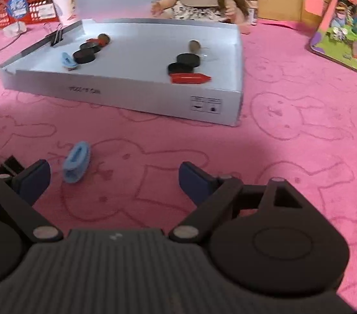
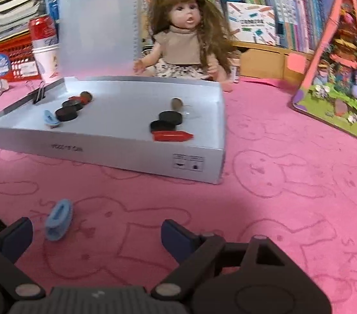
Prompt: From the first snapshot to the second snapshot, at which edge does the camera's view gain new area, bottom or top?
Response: top

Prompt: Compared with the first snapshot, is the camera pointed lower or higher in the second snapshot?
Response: higher

